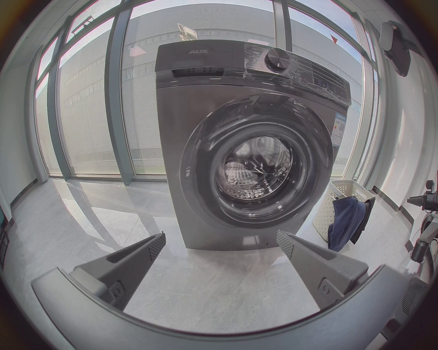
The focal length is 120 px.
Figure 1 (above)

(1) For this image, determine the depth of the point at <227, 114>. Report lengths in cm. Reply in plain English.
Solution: In camera coordinates, the point at <227, 114> has a depth of 25 centimetres.
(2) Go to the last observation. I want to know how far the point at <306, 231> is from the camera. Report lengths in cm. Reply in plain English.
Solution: Seen from the camera, the point at <306, 231> lies at a depth of 67 centimetres.
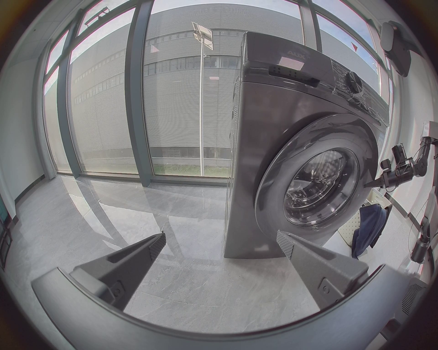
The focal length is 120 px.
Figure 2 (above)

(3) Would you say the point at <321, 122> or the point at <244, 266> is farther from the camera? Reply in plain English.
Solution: For the point at <321, 122> versus the point at <244, 266>, the deeper object is the point at <244, 266>.
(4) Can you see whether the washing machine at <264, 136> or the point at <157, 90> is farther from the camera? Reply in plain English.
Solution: For the washing machine at <264, 136> versus the point at <157, 90>, the deeper object is the point at <157, 90>.
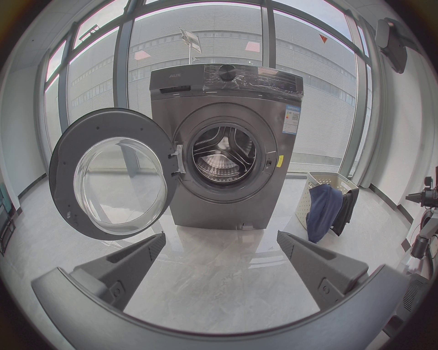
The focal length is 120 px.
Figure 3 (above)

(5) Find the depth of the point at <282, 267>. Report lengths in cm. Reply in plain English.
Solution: The camera is separated from the point at <282, 267> by 48 centimetres.
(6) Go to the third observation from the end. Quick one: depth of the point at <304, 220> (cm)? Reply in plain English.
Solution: The point at <304, 220> is at a depth of 48 centimetres.
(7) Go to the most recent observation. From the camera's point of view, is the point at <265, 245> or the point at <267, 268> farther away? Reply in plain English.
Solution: Comparing how far the point at <267, 268> and the point at <265, 245> are from the camera, the farther is the point at <265, 245>.
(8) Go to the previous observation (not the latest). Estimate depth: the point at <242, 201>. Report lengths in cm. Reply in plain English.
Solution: The estimated depth of the point at <242, 201> from the camera is 34 centimetres.
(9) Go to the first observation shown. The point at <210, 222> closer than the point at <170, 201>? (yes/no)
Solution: yes
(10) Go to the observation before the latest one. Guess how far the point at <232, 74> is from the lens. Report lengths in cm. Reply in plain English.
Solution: In camera coordinates, the point at <232, 74> has a depth of 74 centimetres.
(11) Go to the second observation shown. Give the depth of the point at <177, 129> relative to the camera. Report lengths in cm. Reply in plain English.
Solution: The distance between the lens and the point at <177, 129> is 98 centimetres.
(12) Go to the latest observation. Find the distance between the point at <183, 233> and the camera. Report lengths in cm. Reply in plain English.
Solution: The point at <183, 233> has a depth from the camera of 68 centimetres.
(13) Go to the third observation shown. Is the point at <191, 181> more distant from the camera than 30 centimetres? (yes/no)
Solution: yes
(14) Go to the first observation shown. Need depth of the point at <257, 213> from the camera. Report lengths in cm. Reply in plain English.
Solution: Seen from the camera, the point at <257, 213> lies at a depth of 43 centimetres.
